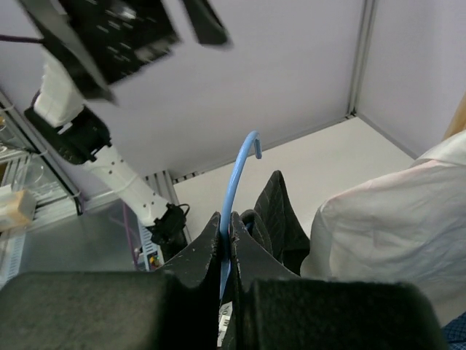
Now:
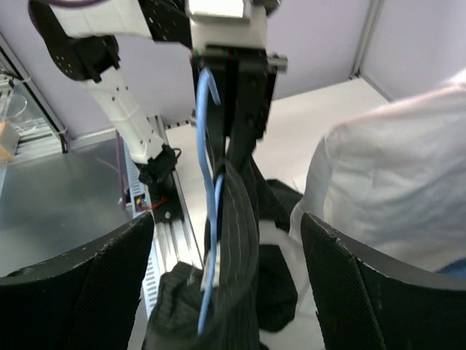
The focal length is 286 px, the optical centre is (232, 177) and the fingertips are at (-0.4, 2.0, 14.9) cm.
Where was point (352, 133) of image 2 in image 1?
[345, 204]
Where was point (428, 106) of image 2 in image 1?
[412, 179]
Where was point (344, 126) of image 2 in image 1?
[336, 199]
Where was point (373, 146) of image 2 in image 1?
[368, 214]
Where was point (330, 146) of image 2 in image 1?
[327, 215]
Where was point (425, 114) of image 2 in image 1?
[411, 185]
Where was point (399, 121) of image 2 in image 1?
[388, 192]
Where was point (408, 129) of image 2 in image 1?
[398, 198]
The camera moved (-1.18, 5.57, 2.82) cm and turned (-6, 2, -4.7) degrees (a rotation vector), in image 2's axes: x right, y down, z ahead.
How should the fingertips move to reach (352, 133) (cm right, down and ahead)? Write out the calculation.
Match in image 1: (345, 204)
Lens distortion: small
With the camera's turn undone = (345, 204) rotated by (6, -2, 4.7) degrees = (332, 182)
Parallax in y = 182 - 133 = 49 px
Pixels from centre = 182 - 177 = 5 px
Depth = (focal length · move down - pixels from centre · move ahead) / parallax = (286 · 5.57 - 5 · 2.82) / 49 = (1593.02 - 14.1) / 49 = 1578.92 / 49 = 32.2 cm
Right of the camera = (x - centre x) · depth / focal length = (352 - 232) · 32.2 / 286 = 13.5 cm
Down from the camera = (y - centre y) · depth / focal length = (133 - 177) · 32.2 / 286 = -5.0 cm
From the fingertips = (right, down, depth) - fingertips = (13.5, -5.0, 32.2) - (-0.4, 2.0, 14.9) = (13.9, -7.0, 17.3) cm
Between the fingers? no
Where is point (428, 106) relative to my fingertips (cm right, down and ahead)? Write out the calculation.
Match in image 1: (412, 179)
Lens distortion: small
With the camera's turn undone = (412, 179) rotated by (6, -2, 4.7) degrees = (399, 163)
Parallax in y = 163 - 106 = 57 px
Pixels from centre = 163 - 177 = -14 px
Depth = (focal length · move down - pixels from centre · move ahead) / parallax = (286 · 5.57 - (-14) · 2.82) / 57 = (1593.02 - (-39.48)) / 57 = 1632.5 / 57 = 28.6 cm
Right of the camera ≈ 19.8 cm
Down from the camera ≈ -7.2 cm
From the fingertips = (right, down, depth) - fingertips = (19.8, -7.2, 28.6) - (-0.4, 2.0, 14.9) = (20.2, -9.2, 13.7) cm
Between the fingers? no
